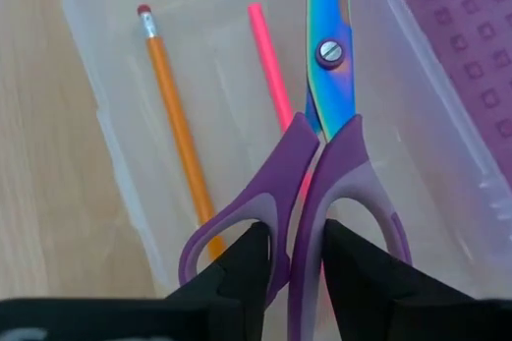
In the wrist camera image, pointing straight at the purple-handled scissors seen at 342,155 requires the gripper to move up.
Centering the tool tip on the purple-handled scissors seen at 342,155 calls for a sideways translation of 14mm to the right.
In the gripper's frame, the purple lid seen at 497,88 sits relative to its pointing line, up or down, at 42mm up.
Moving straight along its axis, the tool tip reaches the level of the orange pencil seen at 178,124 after 62mm.
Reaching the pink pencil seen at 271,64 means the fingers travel 6mm to the left, 53mm up and 79mm forward.
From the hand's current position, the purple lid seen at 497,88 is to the right.
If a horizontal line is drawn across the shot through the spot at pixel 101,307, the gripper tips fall above it.
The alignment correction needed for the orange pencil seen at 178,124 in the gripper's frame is 53mm to the left and 25mm up.
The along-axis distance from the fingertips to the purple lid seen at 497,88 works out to 75mm.
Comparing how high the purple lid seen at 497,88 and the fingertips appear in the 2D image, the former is higher.
